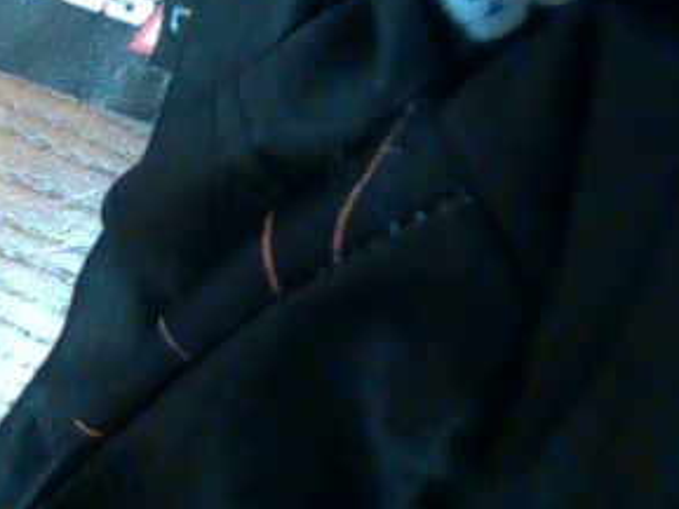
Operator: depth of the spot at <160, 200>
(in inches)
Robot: 3.7
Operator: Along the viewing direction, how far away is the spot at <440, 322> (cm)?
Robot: 9.2
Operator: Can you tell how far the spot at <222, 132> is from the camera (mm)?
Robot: 92
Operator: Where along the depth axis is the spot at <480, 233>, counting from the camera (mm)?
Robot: 90
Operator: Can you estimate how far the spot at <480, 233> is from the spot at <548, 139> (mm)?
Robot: 13
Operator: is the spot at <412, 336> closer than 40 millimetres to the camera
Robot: Nope.
